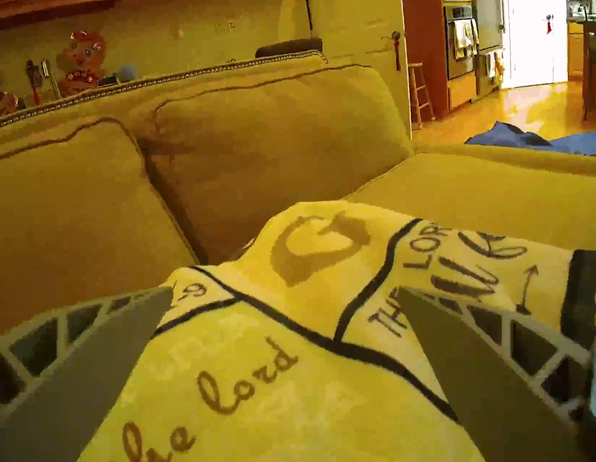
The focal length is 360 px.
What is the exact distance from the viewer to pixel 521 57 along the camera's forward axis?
13.920 ft

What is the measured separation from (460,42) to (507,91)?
1.367 meters

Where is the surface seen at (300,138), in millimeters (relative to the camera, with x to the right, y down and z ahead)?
(7, -166, 633)

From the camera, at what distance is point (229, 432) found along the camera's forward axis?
23.3 cm

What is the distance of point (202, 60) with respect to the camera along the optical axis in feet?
6.995

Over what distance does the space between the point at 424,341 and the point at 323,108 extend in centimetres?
64.0

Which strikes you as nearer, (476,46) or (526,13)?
(476,46)

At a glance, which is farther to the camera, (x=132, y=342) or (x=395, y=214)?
(x=395, y=214)

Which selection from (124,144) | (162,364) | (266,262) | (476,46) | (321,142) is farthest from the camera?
(476,46)

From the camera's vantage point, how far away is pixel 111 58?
5.801 feet

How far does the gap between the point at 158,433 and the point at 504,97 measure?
4794 millimetres

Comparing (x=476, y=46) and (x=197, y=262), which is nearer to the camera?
(x=197, y=262)

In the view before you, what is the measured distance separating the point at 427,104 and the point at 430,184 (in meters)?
3.154

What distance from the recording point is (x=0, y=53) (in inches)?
54.80

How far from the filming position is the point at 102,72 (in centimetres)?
175.9

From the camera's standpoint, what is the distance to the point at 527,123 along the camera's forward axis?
2953mm

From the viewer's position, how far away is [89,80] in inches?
67.86

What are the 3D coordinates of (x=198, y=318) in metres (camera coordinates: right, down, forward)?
(-0.091, 0.083, 0.326)

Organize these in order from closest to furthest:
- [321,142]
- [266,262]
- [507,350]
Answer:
1. [507,350]
2. [266,262]
3. [321,142]

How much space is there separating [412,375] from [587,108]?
396.2 centimetres

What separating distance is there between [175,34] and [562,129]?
3045 millimetres

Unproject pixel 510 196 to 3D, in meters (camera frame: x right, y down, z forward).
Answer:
(0.350, -0.052, 0.561)

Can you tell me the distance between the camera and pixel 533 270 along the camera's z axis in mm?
309
